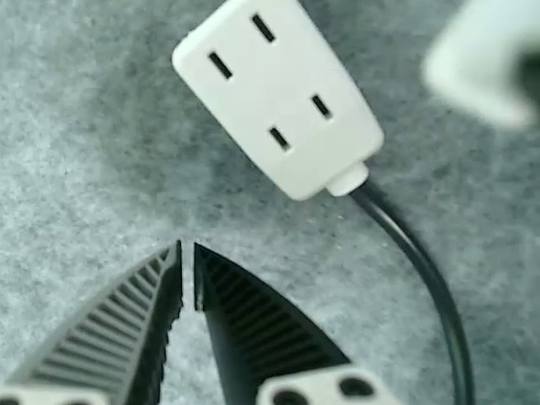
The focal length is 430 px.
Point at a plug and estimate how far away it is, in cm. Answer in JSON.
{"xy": [258, 62], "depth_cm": 9.9}
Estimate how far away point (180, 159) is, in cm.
12.9
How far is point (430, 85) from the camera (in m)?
0.116
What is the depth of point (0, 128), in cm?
13.3
